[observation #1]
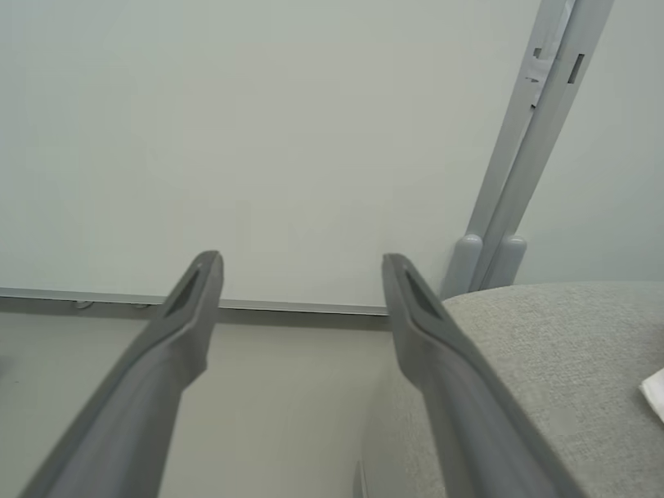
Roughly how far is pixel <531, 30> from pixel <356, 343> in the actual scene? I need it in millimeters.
525 mm or so.
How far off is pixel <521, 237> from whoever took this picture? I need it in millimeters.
629 mm from the camera.
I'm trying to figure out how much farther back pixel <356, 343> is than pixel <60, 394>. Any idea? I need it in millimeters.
Pixel <356, 343> sits 160 mm further back.
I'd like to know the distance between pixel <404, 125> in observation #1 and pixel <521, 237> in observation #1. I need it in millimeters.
Straight line: 260 mm.
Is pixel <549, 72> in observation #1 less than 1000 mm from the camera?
Yes
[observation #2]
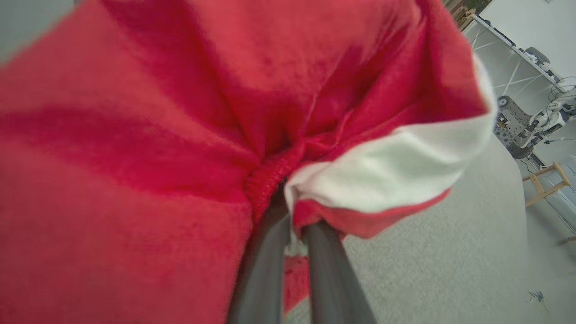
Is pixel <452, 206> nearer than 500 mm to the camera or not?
Yes
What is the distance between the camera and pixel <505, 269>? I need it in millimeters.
Looks like 230 mm.
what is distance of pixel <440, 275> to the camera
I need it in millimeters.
That's 174 mm.
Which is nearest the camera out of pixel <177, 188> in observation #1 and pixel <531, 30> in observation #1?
The closer one is pixel <531, 30> in observation #1.
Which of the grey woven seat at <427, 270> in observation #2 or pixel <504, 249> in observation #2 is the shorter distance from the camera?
Closer: the grey woven seat at <427, 270> in observation #2
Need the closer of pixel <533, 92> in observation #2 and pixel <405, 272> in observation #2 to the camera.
Pixel <405, 272> in observation #2, I think.
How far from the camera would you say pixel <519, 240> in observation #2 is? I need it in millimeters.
The depth is 293 mm.
